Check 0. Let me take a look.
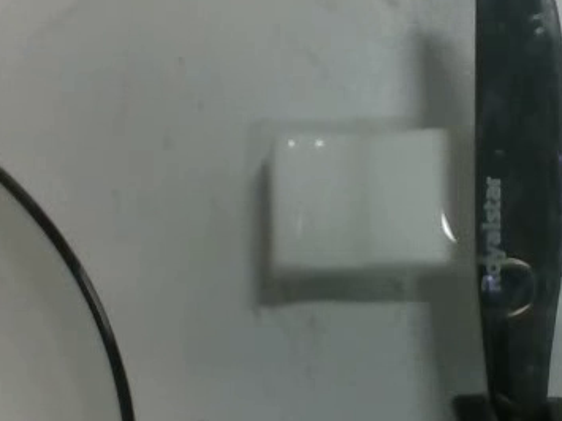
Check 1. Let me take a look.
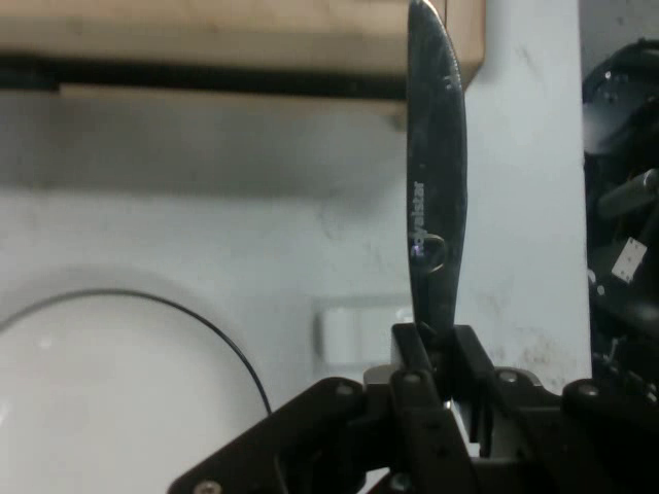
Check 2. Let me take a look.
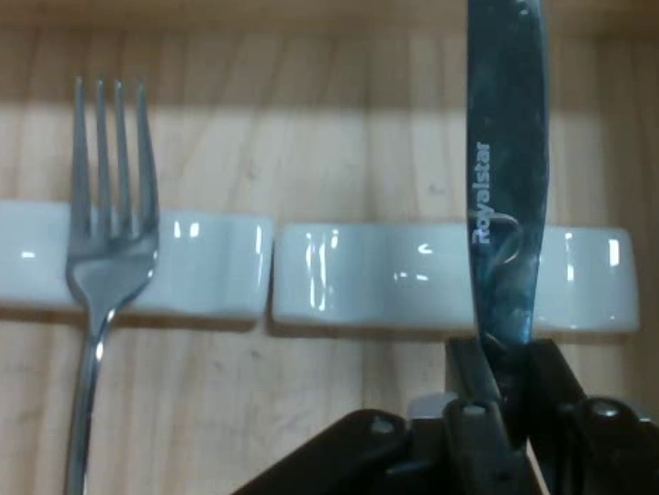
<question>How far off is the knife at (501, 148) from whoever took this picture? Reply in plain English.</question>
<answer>I'd estimate 6.9 inches.</answer>
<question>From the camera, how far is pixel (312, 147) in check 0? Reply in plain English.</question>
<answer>About 8.6 inches from the camera.</answer>
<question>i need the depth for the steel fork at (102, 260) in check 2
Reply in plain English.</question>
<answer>I'd estimate 9.9 inches.</answer>
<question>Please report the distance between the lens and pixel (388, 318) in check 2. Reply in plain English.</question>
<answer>9.8 inches or so.</answer>
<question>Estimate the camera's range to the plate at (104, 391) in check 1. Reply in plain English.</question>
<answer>14.2 inches from the camera.</answer>
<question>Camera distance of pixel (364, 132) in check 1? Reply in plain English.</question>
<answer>It's roughly 15.2 inches from the lens.</answer>
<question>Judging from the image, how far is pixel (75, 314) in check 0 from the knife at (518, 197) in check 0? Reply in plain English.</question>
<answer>It comes to 4.2 inches.</answer>
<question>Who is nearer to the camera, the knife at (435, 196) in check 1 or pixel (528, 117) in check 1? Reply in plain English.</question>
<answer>The knife at (435, 196) in check 1 sits closer.</answer>
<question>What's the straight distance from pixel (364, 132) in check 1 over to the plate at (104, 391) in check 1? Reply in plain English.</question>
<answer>I get 8.5 inches.</answer>
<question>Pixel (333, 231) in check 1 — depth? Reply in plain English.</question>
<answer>Pixel (333, 231) in check 1 sits about 14.8 inches away.</answer>
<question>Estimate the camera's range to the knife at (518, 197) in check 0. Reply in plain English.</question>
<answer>That's 6.9 inches.</answer>
